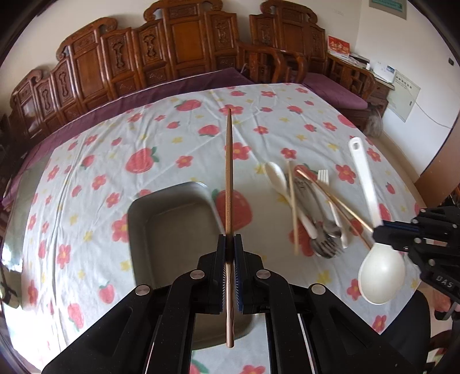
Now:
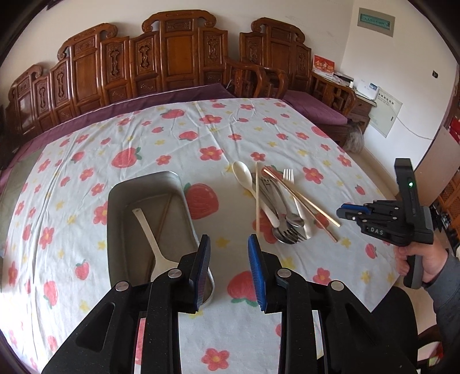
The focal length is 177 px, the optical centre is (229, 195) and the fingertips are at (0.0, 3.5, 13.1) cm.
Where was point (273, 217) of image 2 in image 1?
[310, 226]
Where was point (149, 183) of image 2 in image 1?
[172, 194]
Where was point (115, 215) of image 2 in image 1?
[137, 231]
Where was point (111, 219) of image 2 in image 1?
[133, 237]
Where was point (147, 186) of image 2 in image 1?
[170, 198]
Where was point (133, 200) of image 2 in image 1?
[155, 213]
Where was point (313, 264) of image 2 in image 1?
[348, 276]
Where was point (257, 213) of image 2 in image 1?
[294, 223]
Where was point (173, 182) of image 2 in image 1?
[199, 192]
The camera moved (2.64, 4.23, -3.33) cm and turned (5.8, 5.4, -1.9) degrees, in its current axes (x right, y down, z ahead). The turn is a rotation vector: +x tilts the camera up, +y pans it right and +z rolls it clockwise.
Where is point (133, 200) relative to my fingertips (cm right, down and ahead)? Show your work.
In image 1: (155, 213)
Lens distortion: large, but it mostly cancels out here
Without the rotation = (155, 213) rotated by (-5.8, -5.4, 1.9) degrees = (132, 230)
Disparity in y = 230 - 200 = 30 px
Pixels from centre = 230 - 195 = 35 px
Depth = (focal length · move down - pixels from centre · move ahead) / disparity = (177 · 4.23 - 35 · (-3.33)) / 30 = (748.71 - (-116.55)) / 30 = 865.26 / 30 = 28.8 cm
Right of the camera ≈ -17.4 cm
Down from the camera ≈ 0.9 cm
From the fingertips = (right, down, depth) - fingertips = (-17.4, 0.9, 28.8) - (0.0, 3.5, 13.1) = (-17.4, -2.6, 15.7) cm
Between the fingers? no
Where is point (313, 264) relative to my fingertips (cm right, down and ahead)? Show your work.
In image 1: (348, 276)
Lens distortion: too large to triangulate
Depth by eye ≈ 24.5 cm
Right of the camera ≈ 13.4 cm
Down from the camera ≈ 11.0 cm
From the fingertips = (right, down, depth) - fingertips = (13.4, 11.0, 24.5) - (0.0, 3.5, 13.1) = (13.4, 7.5, 11.4) cm
Between the fingers? no
